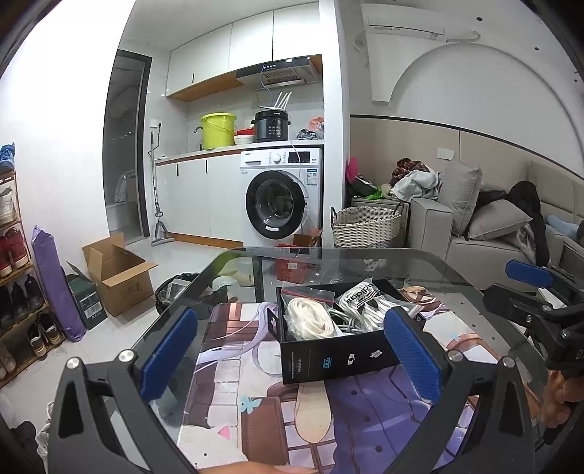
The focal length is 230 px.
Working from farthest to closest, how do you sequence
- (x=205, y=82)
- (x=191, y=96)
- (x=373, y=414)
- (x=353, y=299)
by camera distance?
(x=191, y=96) > (x=205, y=82) > (x=353, y=299) > (x=373, y=414)

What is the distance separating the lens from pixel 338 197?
1469 millimetres

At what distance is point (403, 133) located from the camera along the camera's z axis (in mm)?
1616

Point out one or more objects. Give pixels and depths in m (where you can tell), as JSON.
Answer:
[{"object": "illustrated mat", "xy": [255, 401], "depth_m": 0.203}, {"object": "glass table", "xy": [365, 255]}, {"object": "black box", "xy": [342, 341], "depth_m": 0.214}]

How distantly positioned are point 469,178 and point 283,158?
1219 millimetres

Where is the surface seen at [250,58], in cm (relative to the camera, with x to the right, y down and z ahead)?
(-35.9, -164.3, 147.3)

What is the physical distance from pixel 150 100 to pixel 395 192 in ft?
8.528

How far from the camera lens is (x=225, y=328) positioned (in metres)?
0.328

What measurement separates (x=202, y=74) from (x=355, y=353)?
8.278 ft

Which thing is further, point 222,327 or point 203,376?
point 222,327

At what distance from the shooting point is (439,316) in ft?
1.080

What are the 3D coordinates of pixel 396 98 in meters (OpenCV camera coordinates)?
(0.944, -1.285, 1.530)

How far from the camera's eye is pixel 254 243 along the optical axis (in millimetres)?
1719

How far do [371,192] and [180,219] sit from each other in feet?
6.010

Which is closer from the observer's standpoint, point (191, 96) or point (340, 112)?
point (340, 112)

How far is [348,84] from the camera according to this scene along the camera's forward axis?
1505 mm

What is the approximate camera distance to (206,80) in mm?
1684

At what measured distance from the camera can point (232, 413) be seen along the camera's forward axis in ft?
0.601
